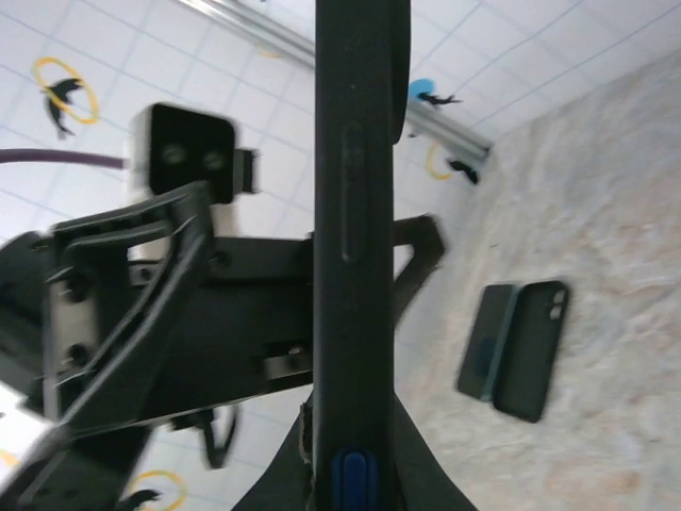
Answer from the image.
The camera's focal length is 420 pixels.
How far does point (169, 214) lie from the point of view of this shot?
about 4.1 inches

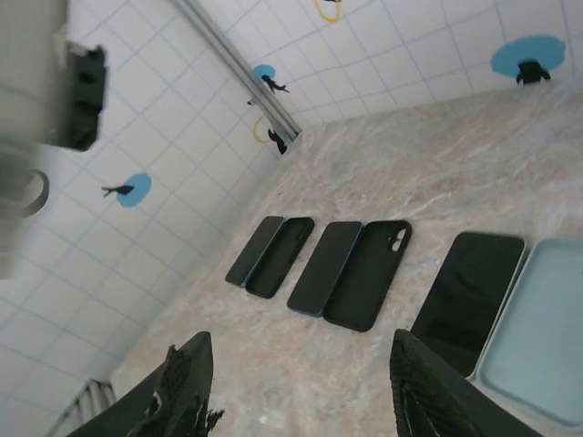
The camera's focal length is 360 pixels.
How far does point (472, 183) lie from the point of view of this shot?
about 16.9 inches

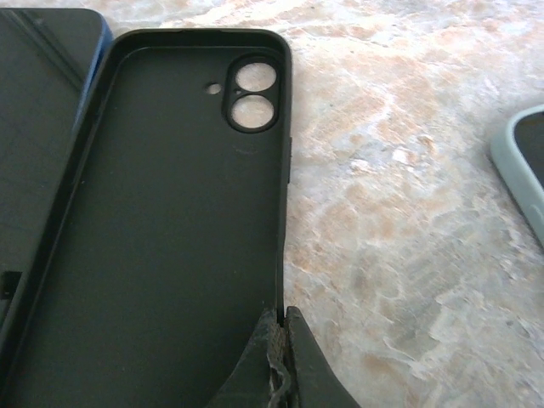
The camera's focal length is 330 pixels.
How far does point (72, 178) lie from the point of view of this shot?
about 4.7 inches

